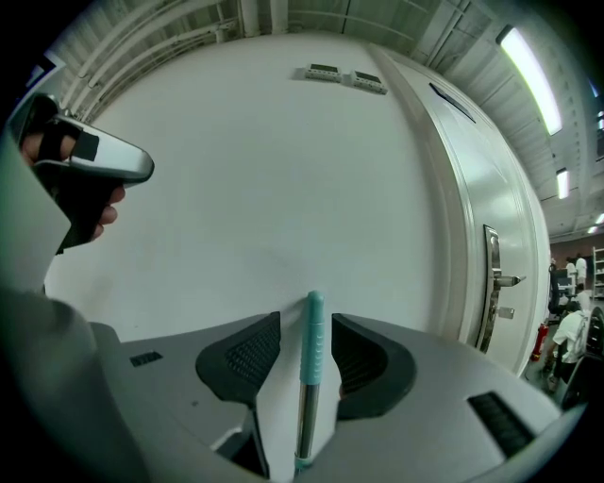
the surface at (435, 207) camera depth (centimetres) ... 18
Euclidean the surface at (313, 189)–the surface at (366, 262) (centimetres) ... 11
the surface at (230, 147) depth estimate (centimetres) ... 17
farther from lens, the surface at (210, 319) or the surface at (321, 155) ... surface at (321, 155)
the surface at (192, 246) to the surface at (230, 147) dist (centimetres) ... 15
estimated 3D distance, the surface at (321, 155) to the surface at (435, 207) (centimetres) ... 20
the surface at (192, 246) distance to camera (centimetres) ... 15
